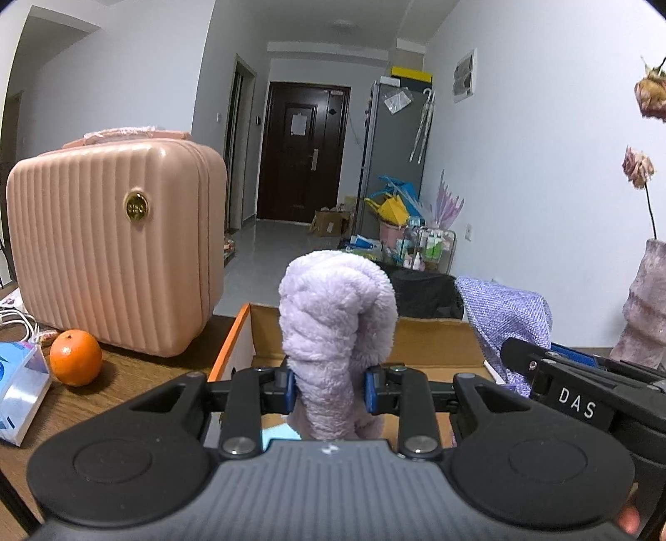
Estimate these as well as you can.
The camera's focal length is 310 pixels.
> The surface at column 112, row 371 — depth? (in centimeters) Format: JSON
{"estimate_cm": 27.0}
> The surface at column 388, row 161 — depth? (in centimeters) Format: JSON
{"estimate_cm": 258.4}
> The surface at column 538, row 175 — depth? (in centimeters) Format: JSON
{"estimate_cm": 96.2}
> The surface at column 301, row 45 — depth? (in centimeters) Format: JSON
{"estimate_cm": 332.7}
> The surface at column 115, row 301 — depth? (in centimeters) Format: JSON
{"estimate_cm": 26.8}
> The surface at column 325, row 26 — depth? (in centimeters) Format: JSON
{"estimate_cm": 279.8}
